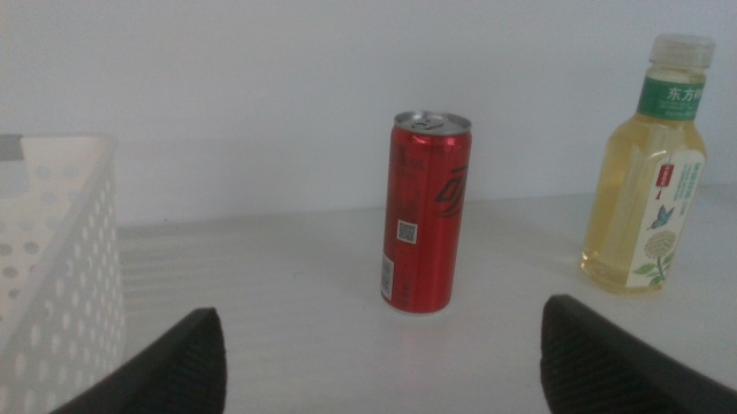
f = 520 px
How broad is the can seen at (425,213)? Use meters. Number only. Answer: 0.053
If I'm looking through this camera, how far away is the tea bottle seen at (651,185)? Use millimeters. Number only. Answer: 394
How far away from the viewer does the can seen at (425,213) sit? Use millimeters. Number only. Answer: 355
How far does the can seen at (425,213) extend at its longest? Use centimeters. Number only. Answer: 15.0
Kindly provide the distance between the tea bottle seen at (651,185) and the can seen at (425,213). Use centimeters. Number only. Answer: 17.9
